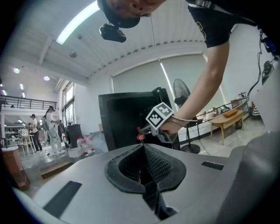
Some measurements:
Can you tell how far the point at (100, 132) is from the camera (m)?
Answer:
1.567 m.
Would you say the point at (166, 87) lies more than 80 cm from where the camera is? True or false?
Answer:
True.
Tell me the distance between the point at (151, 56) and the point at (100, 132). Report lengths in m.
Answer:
2.828 m.
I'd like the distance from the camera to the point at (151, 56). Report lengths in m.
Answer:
1.845 m.
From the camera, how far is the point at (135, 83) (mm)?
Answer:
2053 mm.
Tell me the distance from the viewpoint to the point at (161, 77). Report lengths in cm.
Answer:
190.0 cm.
